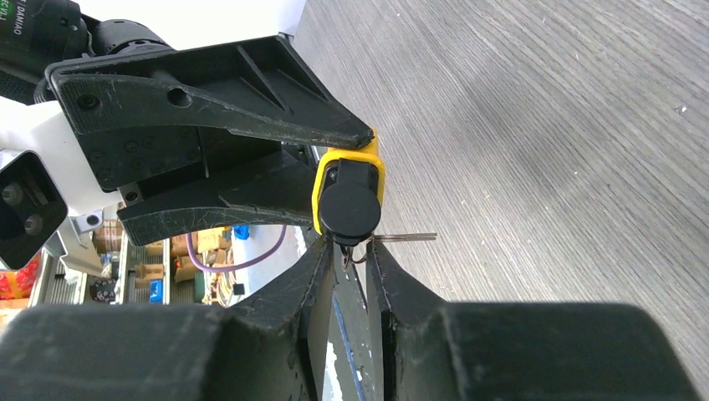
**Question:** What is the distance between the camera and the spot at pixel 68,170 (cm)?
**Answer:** Approximately 17.0 centimeters.

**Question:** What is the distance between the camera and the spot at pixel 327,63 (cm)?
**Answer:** Approximately 50.0 centimeters.

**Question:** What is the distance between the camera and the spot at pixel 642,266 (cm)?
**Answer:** Approximately 17.2 centimeters.

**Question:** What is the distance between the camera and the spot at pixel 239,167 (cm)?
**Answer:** Approximately 21.4 centimeters.

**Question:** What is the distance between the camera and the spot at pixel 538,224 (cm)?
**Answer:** Approximately 22.0 centimeters.

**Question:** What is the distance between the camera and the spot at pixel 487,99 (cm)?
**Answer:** Approximately 25.5 centimeters.

